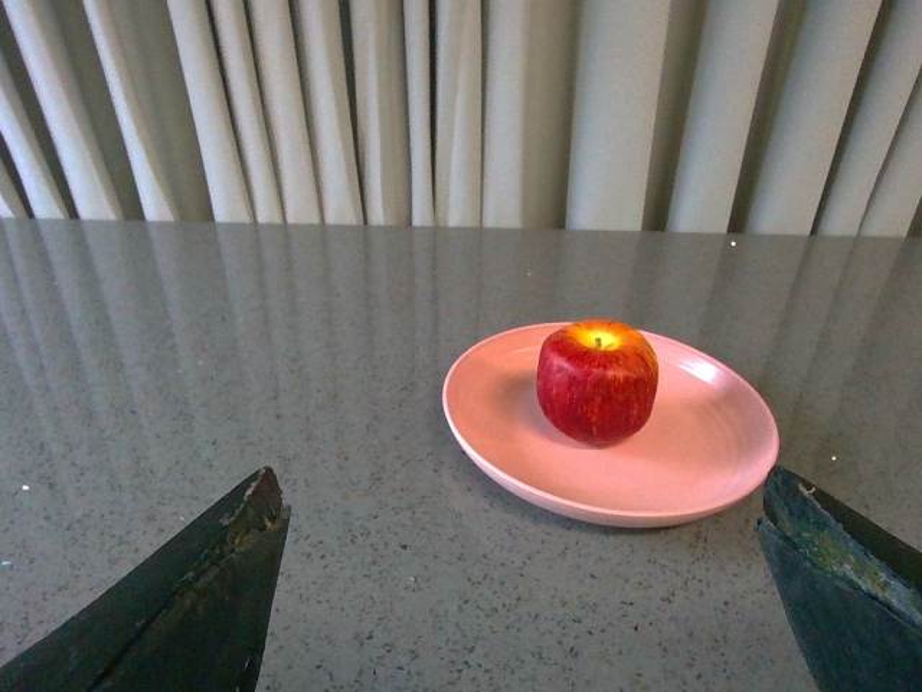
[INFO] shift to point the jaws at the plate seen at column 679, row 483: right 11.1 centimetres and down 14.8 centimetres
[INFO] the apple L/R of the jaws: right
